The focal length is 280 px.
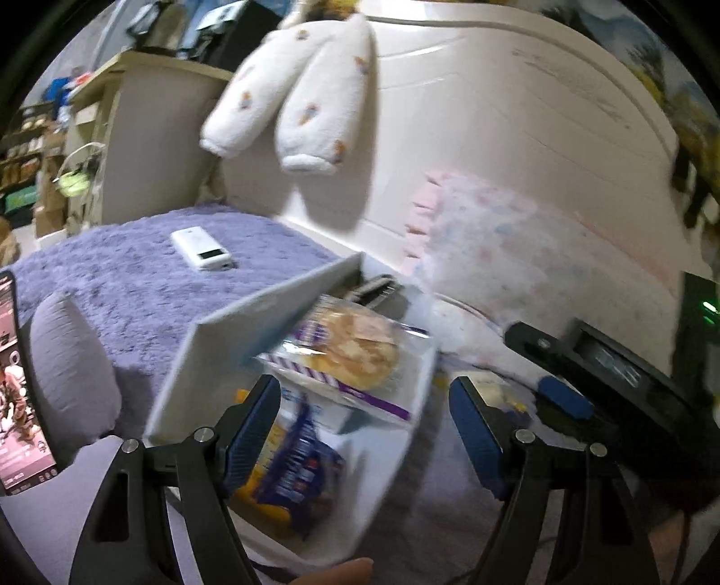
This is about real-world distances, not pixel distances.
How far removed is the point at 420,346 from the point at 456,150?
41.2 centimetres

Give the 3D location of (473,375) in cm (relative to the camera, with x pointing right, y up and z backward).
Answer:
(14.6, -9.2, -34.9)

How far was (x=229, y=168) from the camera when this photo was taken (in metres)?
0.63

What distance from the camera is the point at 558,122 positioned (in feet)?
1.17

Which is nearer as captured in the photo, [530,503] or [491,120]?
[530,503]

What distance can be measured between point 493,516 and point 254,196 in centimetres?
79.4

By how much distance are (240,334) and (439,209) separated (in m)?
0.38

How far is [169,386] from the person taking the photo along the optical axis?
0.410 ft

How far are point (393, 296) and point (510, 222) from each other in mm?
233

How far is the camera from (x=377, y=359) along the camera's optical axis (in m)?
0.22

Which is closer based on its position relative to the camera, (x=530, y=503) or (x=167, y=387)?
(x=530, y=503)

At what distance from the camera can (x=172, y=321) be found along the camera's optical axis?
0.28 m

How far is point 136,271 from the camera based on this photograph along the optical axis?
0.31 meters

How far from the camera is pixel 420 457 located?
0.25 m

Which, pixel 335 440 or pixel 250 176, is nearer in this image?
pixel 335 440

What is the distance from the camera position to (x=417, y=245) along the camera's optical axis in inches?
20.10

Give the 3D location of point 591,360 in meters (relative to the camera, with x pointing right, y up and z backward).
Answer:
(0.100, -0.024, -0.091)

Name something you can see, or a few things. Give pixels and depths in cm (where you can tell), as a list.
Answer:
- grey cushion (72, 378)
- purple fluffy blanket (135, 279): 29.5 cm
- wrapped bread pack (356, 351): 22.1 cm
- pastel pillow (540, 270): 37.8 cm
- fleecy white garment (293, 104): 42.6 cm
- white storage box (225, 356): 21.3 cm
